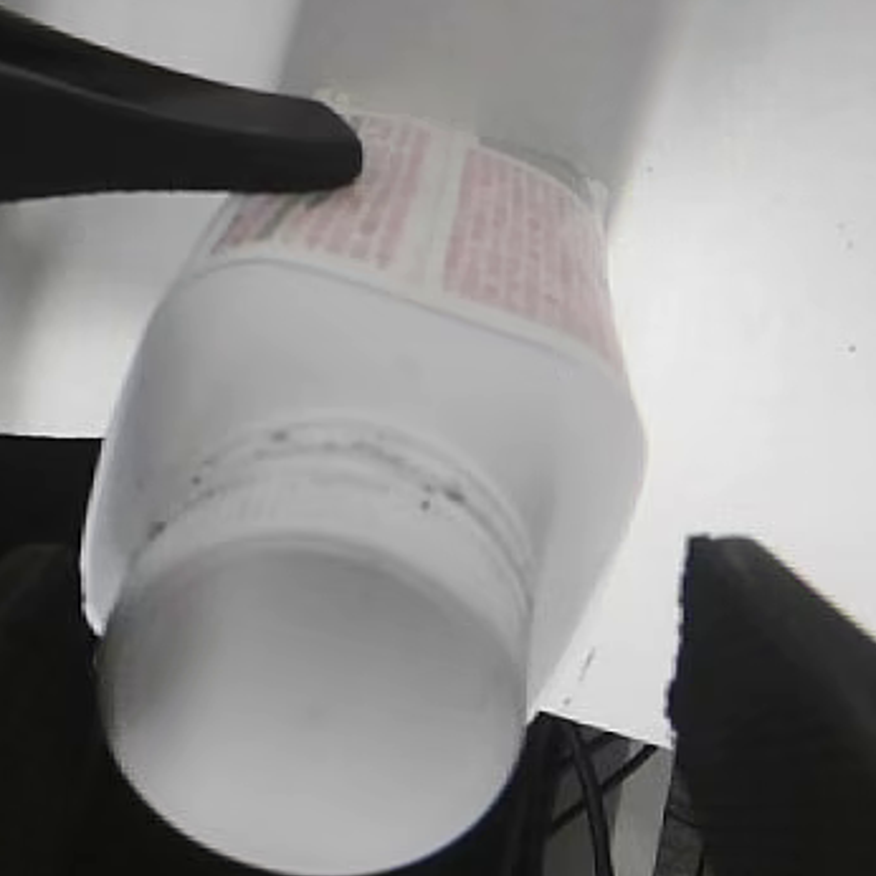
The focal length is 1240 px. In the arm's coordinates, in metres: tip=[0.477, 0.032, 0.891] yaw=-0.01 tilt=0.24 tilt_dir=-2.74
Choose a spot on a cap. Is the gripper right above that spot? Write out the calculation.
Cap: at (317, 727)
Spot straight below the gripper: (384, 634)
Error right in the picture ≈ -0.004 m
Error up in the picture ≈ 0.000 m
Picture right, in the arm's axes = (cos(yaw), sin(yaw)) = (cos(-0.01), sin(-0.01)) = (1.000, -0.010)
Picture up, in the arm's axes = (-sin(yaw), cos(yaw)) = (0.010, 1.000)
Move = error right * picture right + error up * picture up = -0.004 * (1.000, -0.010) + 0.000 * (0.010, 1.000) = (-0.004, 0.000) m
New position = tip + move = (0.477, 0.032) + (-0.004, 0.000) = (0.473, 0.032) m
Distance to move = sqrt((-0.004)^2 + 0.000^2) = 0.004 m
Lined up (within 0.02 m)? 0.004 < 0.02, so yes
